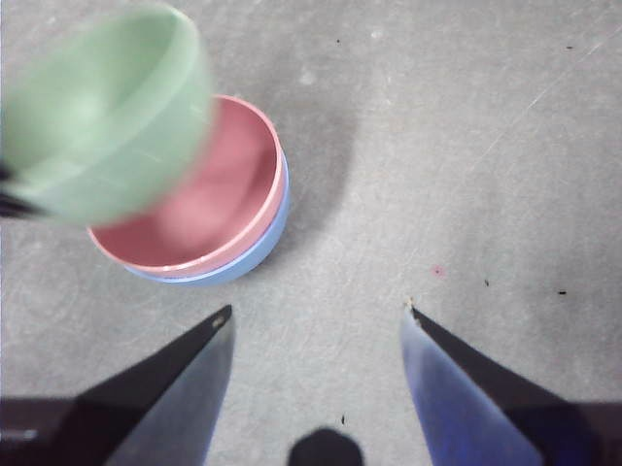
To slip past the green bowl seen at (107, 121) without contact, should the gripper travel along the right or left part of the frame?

Right.

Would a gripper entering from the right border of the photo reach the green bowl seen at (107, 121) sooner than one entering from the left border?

No.

